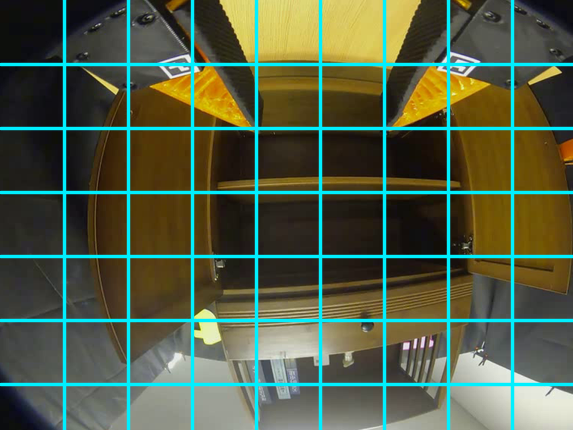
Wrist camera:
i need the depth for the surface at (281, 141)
843 mm
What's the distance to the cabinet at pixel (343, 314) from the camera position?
421 mm
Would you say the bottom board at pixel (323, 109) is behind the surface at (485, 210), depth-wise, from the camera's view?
yes
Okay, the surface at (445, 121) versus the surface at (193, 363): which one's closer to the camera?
the surface at (445, 121)
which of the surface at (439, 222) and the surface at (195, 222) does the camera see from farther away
the surface at (439, 222)
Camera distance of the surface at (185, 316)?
276 mm
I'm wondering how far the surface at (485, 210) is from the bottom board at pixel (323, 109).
525 mm
